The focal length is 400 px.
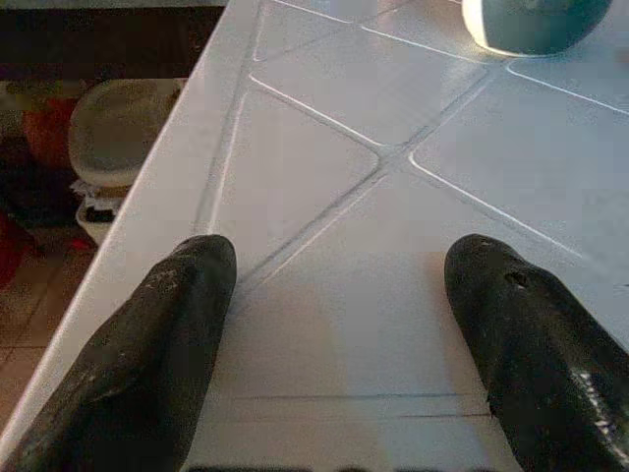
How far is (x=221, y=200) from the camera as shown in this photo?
0.450ft

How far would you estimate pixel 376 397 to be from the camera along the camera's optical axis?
3.47 inches

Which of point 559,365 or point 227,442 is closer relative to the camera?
point 559,365

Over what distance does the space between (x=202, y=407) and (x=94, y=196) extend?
864 millimetres

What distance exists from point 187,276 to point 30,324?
3.247 feet

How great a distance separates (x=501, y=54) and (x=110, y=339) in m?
0.246

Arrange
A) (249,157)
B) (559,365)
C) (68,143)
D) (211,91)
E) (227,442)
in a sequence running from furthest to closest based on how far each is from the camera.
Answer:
(68,143)
(211,91)
(249,157)
(227,442)
(559,365)

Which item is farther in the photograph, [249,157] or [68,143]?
[68,143]

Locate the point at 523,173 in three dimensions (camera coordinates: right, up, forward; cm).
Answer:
(7.7, 2.4, 15.1)

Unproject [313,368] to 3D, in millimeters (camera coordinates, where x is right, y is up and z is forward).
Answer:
(-1, -31, 93)

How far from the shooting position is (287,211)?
133 mm

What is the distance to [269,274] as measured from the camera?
11.4cm

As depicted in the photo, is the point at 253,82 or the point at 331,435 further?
the point at 253,82

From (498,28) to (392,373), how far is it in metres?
0.189

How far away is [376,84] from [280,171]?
3.50 inches

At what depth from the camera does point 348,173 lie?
0.149m

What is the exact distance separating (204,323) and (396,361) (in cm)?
4.5

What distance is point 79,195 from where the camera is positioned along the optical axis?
91.5 cm

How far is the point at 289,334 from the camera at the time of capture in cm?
10.0

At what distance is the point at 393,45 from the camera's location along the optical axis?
241mm

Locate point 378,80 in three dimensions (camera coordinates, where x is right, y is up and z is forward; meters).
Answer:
(0.031, 0.081, 0.207)

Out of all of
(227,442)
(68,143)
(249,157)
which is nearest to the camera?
(227,442)

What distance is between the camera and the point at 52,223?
3.188ft
